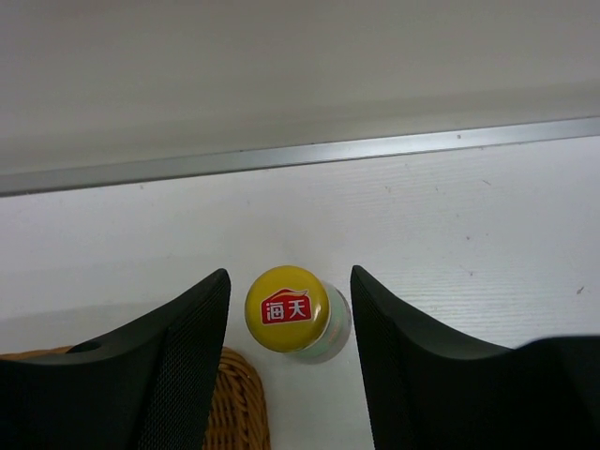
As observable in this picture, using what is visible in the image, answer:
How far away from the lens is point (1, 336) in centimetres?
35.2

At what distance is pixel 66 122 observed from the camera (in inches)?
13.18

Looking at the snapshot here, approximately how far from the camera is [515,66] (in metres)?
0.287

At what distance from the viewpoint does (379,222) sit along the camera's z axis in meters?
0.342

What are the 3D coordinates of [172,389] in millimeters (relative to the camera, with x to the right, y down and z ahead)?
(-30, 37, 85)

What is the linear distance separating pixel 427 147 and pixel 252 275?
0.701 ft

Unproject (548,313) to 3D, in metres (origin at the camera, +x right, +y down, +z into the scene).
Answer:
(0.205, 0.071, 0.302)

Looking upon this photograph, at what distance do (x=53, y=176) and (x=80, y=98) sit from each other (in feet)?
0.489

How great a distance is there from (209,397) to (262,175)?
0.904 feet

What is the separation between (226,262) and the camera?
34.8 centimetres

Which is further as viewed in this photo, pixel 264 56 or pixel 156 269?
pixel 156 269

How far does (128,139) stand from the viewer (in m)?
0.372

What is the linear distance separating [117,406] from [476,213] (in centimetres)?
33.5

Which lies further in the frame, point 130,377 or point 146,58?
point 146,58

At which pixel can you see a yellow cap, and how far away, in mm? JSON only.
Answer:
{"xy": [286, 307], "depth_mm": 139}

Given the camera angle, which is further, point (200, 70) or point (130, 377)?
point (200, 70)

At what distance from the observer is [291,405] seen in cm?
30.5

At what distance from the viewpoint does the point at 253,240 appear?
351 millimetres
